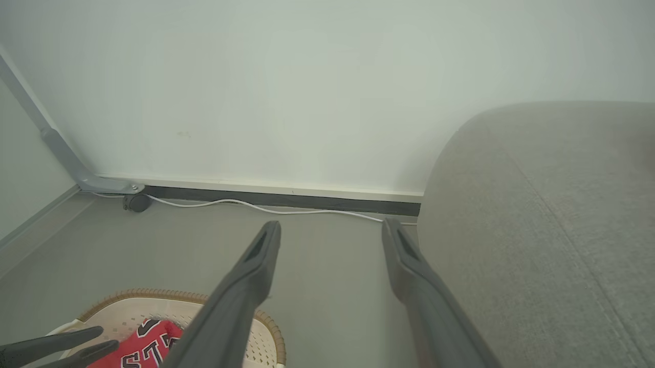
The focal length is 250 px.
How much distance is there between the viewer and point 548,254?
0.17 meters

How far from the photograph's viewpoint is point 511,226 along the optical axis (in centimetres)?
20.3

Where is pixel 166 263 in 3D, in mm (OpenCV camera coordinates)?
(-370, 135, 580)

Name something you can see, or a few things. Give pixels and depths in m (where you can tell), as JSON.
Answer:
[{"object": "grey conduit", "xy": [61, 153], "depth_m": 0.658}, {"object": "white cable", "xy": [284, 212]}]

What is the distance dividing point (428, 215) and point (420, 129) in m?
0.20

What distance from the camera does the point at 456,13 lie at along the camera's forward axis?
0.38 m

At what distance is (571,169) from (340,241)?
458 mm

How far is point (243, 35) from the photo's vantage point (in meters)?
0.45

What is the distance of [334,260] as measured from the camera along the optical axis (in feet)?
1.85

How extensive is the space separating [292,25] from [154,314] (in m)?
0.51

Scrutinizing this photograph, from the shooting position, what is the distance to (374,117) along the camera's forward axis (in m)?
0.52

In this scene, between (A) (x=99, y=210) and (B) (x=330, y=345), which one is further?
(A) (x=99, y=210)

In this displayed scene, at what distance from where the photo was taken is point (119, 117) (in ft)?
2.01

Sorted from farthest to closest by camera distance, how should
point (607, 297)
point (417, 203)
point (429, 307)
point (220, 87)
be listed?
point (417, 203)
point (220, 87)
point (607, 297)
point (429, 307)

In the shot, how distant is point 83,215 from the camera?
729 mm

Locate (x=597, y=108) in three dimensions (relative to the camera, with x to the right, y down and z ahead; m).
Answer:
(0.305, -0.110, 0.270)

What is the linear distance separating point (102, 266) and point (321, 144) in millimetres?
588

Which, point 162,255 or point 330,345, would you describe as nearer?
point 330,345
